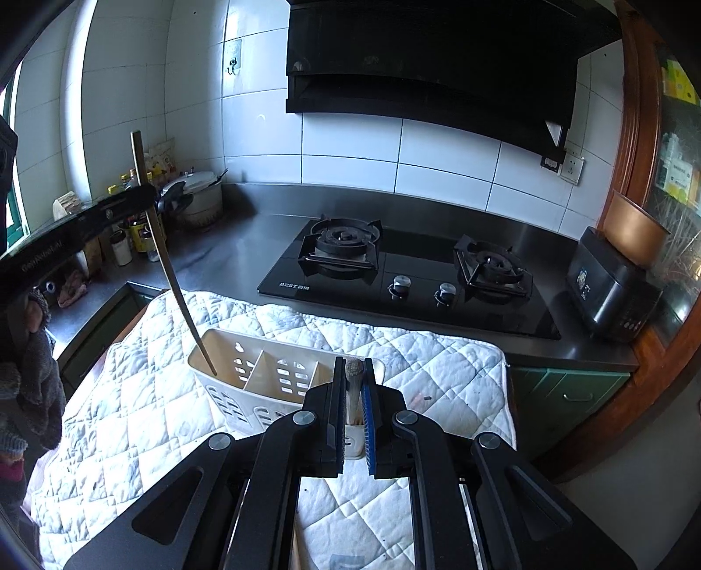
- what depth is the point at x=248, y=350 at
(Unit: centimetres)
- 28.5 cm
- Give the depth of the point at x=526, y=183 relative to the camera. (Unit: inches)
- 28.5 in
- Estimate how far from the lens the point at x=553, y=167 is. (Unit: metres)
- 0.655 m
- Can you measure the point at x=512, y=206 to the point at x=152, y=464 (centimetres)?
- 115.4 cm
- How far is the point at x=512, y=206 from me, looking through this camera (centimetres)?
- 79.0 cm
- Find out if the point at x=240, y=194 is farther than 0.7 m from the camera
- yes
